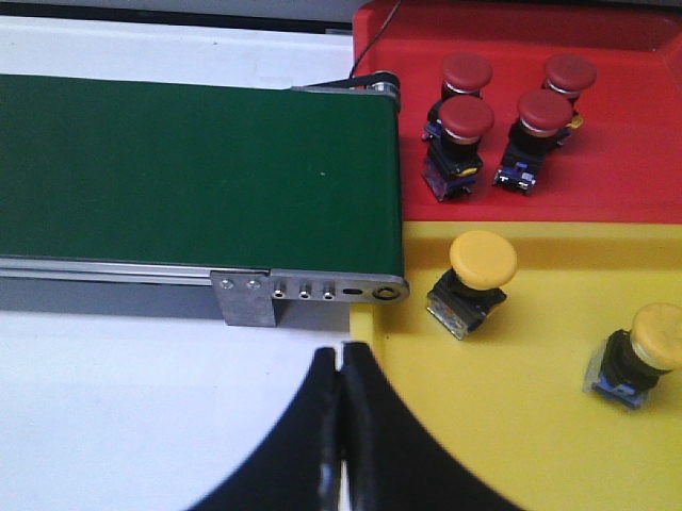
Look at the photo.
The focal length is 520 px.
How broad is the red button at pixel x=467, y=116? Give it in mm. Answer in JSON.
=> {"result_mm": 36}
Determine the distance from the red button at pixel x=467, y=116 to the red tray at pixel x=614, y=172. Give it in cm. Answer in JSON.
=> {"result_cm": 16.2}
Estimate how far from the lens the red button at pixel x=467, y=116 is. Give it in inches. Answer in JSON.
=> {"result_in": 14.1}
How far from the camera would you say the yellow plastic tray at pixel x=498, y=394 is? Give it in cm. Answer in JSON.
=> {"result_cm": 32.9}
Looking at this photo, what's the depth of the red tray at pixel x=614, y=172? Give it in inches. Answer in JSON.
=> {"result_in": 17.1}
